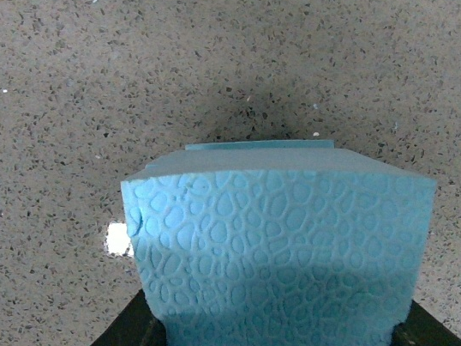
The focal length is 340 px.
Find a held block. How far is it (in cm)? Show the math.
Pixel: (278, 271)
Endpoints: (137, 269), (418, 269)
Apparent span = 418 - 137 = 281 px
Real span ≈ 5.8 cm
Distance from the camera = focal length × real span / apparent span = 340 × 5.8 / 281 = 7.0 cm
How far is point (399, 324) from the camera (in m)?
0.070
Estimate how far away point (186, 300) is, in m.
0.071
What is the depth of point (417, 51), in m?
0.192
